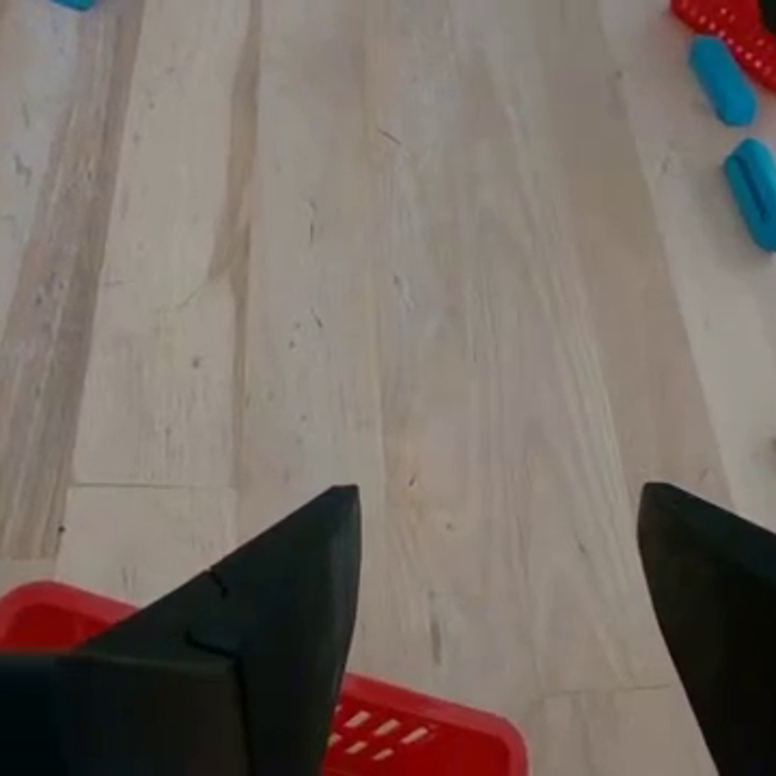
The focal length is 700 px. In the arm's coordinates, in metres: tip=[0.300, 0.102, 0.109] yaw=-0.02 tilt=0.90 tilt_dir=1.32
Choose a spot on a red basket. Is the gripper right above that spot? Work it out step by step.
Red basket: at (408, 733)
Going straight down, the gripper lands at: (358, 633)
Error right in the image ≈ 0.005 m
Error up in the image ≈ -0.029 m
Image right, in the arm's axes = (cos(yaw), sin(yaw)) = (cos(-0.02), sin(-0.02)) = (1.000, -0.020)
Image up, in the arm's axes = (-sin(yaw), cos(yaw)) = (0.020, 1.000)
Move = error right × image right + error up × image up = 0.005 × (1.000, -0.020) + (-0.029) × (0.020, 1.000) = (0.004, -0.029) m
Target = tip + move = (0.300, 0.102) + (0.004, -0.029) = (0.304, 0.073) m
Distance to move = √(0.004² + (-0.029)²) = 0.029 m
Lined up (within 0.02 m)? 0.029 ≥ 0.02, so no
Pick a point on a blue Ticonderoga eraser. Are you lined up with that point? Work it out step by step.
Blue Ticonderoga eraser: at (757, 182)
Going straight down, the gripper lands at: (358, 633)
Error right in the image ≈ 0.186 m
Error up in the image ≈ 0.222 m
Image right, in the arm's axes = (cos(yaw), sin(yaw)) = (cos(-0.02), sin(-0.02)) = (1.000, -0.020)
Image up, in the arm's axes = (-sin(yaw), cos(yaw)) = (0.020, 1.000)
Move = error right × image right + error up × image up = 0.186 × (1.000, -0.020) + 0.222 × (0.020, 1.000) = (0.190, 0.218) m
Target = tip + move = (0.300, 0.102) + (0.190, 0.218) = (0.490, 0.320) m
Distance to move = √(0.190² + 0.218²) = 0.289 m
Lined up (within 0.02 m)? 0.289 ≥ 0.02, so no
